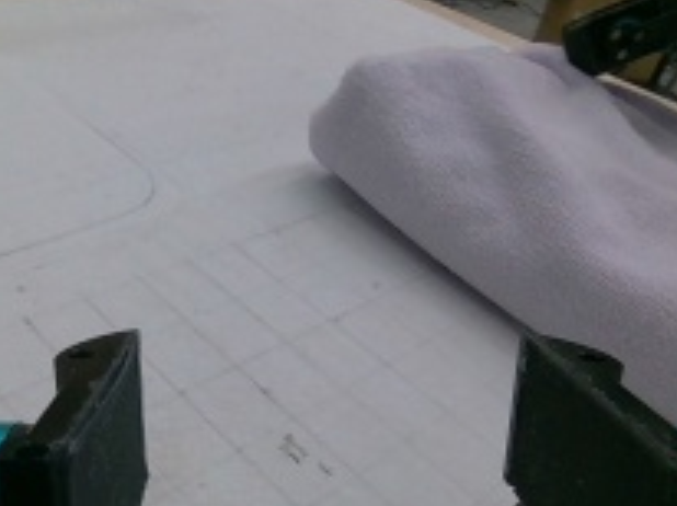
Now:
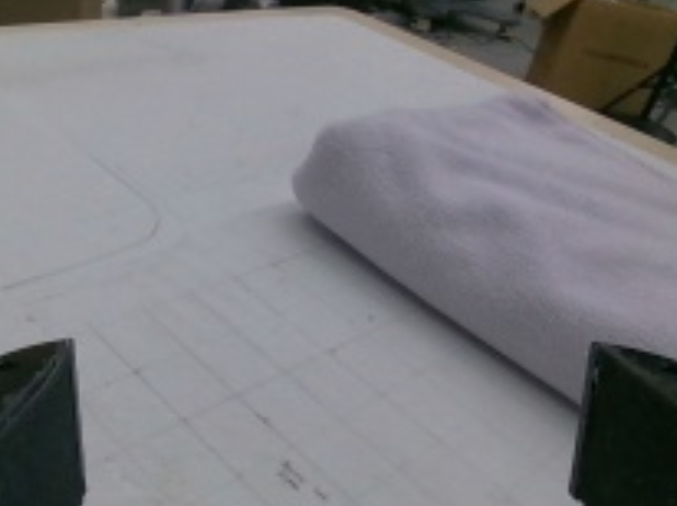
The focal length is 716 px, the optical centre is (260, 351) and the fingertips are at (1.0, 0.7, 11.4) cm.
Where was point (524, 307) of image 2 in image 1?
[543, 268]
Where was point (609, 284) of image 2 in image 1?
[634, 245]
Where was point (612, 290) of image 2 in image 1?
[637, 252]
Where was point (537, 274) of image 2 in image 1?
[559, 232]
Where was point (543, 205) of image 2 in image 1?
[570, 157]
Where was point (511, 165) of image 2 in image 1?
[538, 114]
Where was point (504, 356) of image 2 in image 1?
[520, 321]
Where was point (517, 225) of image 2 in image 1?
[543, 178]
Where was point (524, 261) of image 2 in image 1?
[546, 217]
